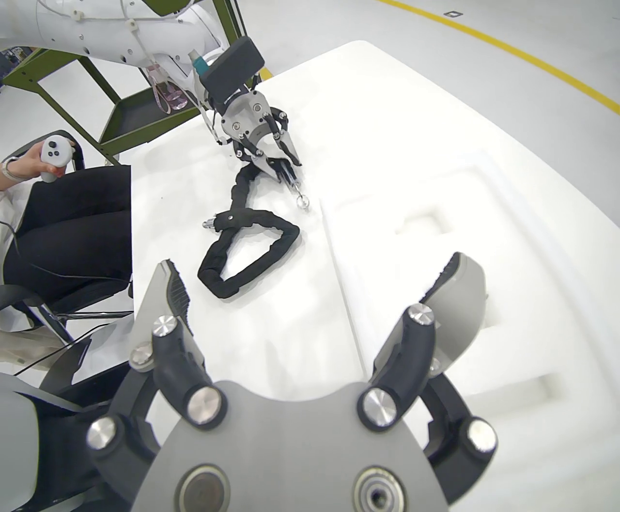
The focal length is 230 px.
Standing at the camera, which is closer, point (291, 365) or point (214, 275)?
point (291, 365)

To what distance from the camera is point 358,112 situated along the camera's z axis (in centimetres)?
40.1

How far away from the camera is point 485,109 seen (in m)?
1.153

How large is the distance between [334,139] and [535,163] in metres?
0.288

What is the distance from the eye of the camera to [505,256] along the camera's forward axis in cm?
21.6

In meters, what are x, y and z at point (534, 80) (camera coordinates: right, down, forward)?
(1.366, -0.972, 1.166)

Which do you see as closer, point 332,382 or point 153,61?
point 332,382

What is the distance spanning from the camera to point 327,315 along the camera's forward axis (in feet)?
0.877

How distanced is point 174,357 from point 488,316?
0.816 feet

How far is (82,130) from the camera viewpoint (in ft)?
2.508

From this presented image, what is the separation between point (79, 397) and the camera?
21.40 inches

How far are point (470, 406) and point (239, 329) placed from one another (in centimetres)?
24.3

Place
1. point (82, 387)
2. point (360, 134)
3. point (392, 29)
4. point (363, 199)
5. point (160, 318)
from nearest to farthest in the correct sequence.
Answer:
point (160, 318) < point (363, 199) < point (360, 134) < point (82, 387) < point (392, 29)

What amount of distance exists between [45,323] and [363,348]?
2.541 feet

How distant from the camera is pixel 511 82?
119.9 centimetres

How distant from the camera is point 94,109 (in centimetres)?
210.5

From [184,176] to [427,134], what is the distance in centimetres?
43.0

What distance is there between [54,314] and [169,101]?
2.762 feet

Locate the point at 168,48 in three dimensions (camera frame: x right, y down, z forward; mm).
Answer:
(-174, -264, 287)

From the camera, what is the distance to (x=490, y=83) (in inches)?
48.29

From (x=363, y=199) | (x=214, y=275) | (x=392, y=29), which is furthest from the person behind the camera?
(x=392, y=29)

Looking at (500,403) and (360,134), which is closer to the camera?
(500,403)

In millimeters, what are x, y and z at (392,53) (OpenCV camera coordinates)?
(660, -1399, 1560)
